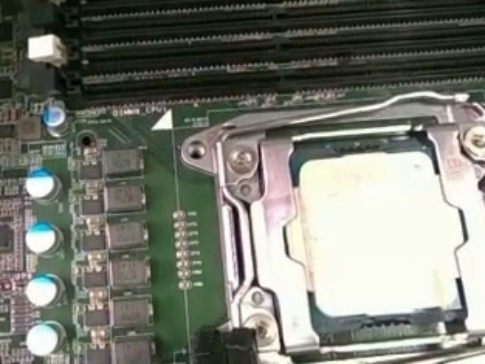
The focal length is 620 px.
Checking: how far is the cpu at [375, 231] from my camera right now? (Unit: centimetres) 17.0 centimetres
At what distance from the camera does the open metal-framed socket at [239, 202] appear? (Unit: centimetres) 17.5 centimetres
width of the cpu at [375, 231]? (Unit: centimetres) 5.0 centimetres
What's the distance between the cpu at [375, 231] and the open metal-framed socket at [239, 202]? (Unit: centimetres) 3.8 centimetres
